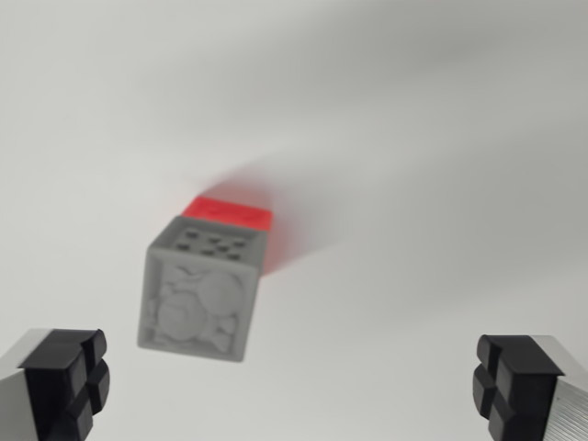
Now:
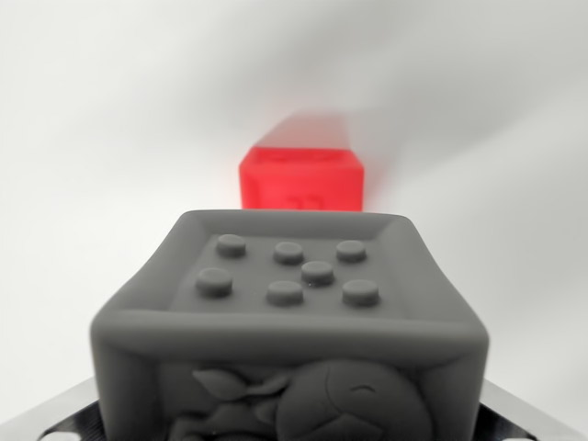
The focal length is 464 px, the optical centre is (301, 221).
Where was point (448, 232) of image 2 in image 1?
[337, 283]
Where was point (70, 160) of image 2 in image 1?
[53, 180]
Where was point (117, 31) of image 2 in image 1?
[106, 93]
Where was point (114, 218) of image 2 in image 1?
[80, 229]
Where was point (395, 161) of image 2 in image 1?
[304, 224]
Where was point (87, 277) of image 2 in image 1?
[51, 270]
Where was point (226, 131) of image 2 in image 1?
[179, 180]
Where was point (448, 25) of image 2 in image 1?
[354, 135]
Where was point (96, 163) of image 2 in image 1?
[73, 186]
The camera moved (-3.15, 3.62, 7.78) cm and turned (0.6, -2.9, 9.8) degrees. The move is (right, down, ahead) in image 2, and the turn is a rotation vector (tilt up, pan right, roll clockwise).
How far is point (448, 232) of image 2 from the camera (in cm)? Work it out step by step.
In image 1: (337, 283)
Lens distortion: small
Without the rotation = (337, 283) rotated by (-0.6, 2.9, -9.8) degrees = (371, 279)
Parallax in x = 371 - 448 = -77 px
Pixels from centre = 371 - 301 = 70 px
Depth = (focal length · move right - pixels from centre · move ahead) / parallax = (464 · (-3.15) - 70 · 7.78) / (-77) = (-1461.6 - 544.6) / (-77) = -2006.2 / (-77) = 26.1 cm
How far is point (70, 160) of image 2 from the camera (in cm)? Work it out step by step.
In image 1: (53, 180)
Lens distortion: small
Without the rotation = (53, 180) rotated by (-0.6, 2.9, -9.8) degrees = (80, 226)
Parallax in y = 226 - 160 = 66 px
Pixels from centre = 226 - 221 = 5 px
Depth = (focal length · move down - pixels from centre · move ahead) / parallax = (464 · 3.62 - 5 · 7.78) / 66 = (1679.68 - 38.9) / 66 = 1640.78 / 66 = 24.9 cm
